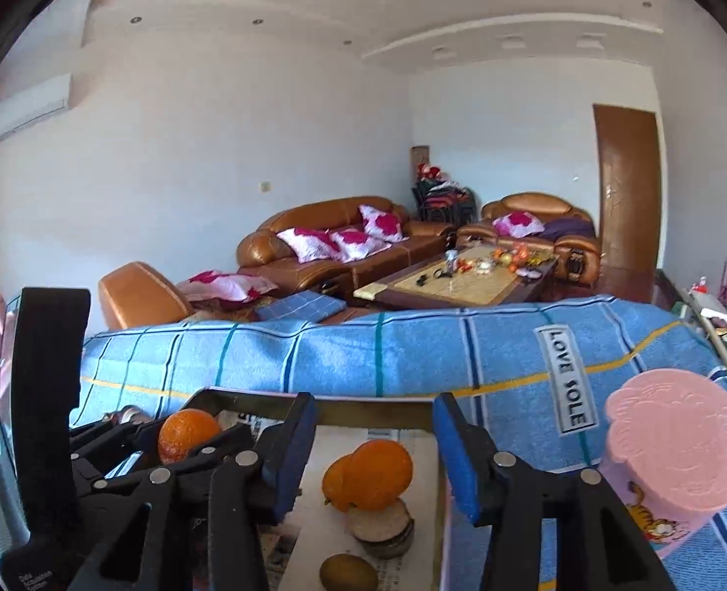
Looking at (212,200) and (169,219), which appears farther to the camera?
(212,200)

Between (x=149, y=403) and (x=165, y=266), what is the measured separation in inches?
86.88

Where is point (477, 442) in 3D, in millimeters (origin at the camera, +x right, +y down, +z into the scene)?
(32, 41, 75)

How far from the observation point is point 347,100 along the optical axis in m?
3.10

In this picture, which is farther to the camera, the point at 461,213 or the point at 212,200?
the point at 461,213

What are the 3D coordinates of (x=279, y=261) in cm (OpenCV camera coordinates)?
(-63.8, -26.5, 224.8)

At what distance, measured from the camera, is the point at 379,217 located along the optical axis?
303.5 cm

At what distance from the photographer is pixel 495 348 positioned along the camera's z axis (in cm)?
22.7

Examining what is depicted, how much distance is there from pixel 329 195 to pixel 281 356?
122.08 inches

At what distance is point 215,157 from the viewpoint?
7.101ft

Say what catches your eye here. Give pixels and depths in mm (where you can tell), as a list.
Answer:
- pink lidded tub [678,450]
- brownish-green fruit [347,576]: 97 mm

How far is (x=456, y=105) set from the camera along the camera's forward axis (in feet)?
11.64

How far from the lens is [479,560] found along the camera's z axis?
11.0 centimetres

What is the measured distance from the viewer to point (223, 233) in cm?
235.9

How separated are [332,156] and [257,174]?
96.1 cm

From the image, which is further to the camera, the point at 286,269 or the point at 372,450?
the point at 286,269

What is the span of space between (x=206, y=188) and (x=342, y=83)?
83.05 inches

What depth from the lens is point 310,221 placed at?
8.767ft
